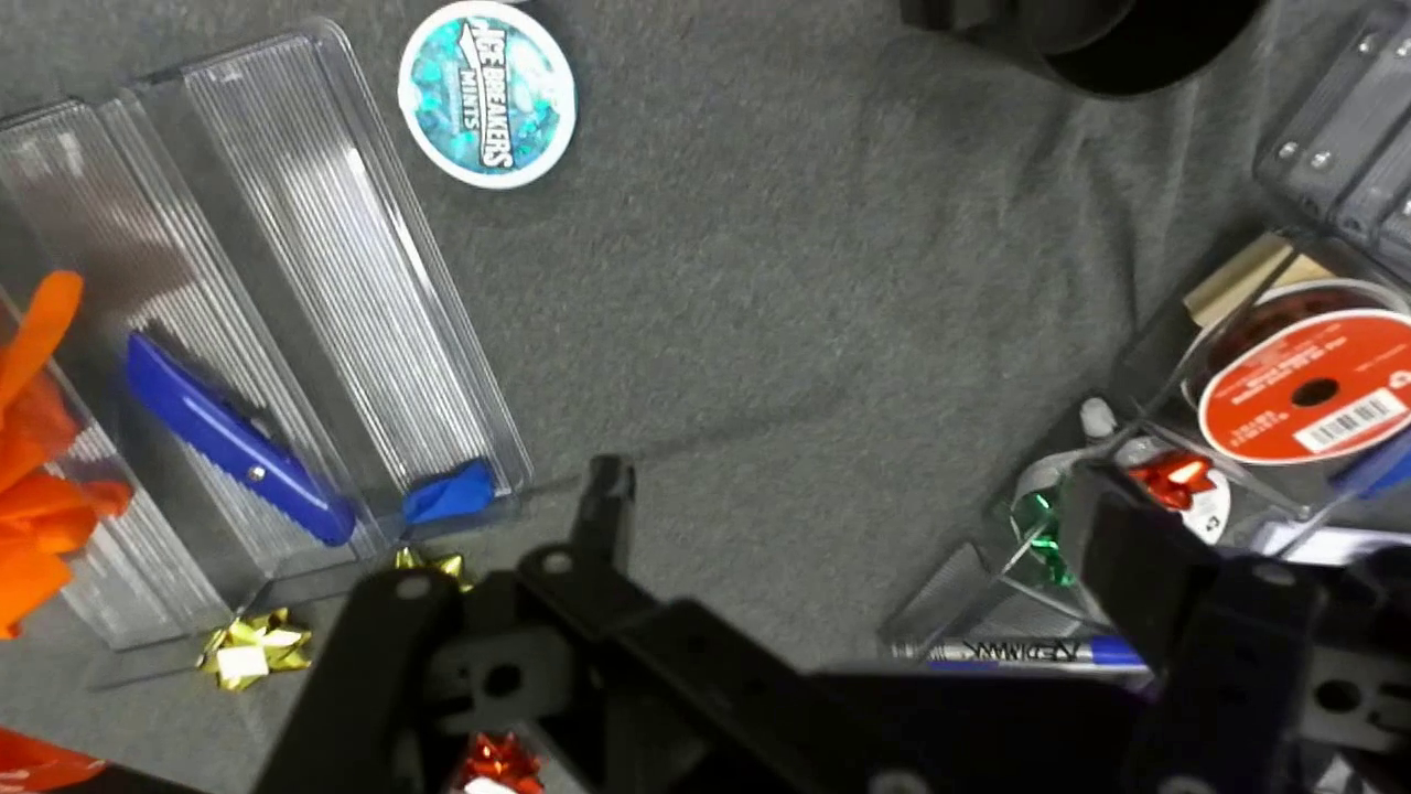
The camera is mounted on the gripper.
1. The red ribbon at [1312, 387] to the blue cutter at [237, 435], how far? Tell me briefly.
distance from the red ribbon at [1312, 387] to the blue cutter at [237, 435] is roughly 54.4 centimetres
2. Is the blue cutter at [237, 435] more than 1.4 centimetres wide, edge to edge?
yes
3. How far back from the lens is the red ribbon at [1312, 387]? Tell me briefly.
The camera sees the red ribbon at [1312, 387] at a depth of 39.2 centimetres.
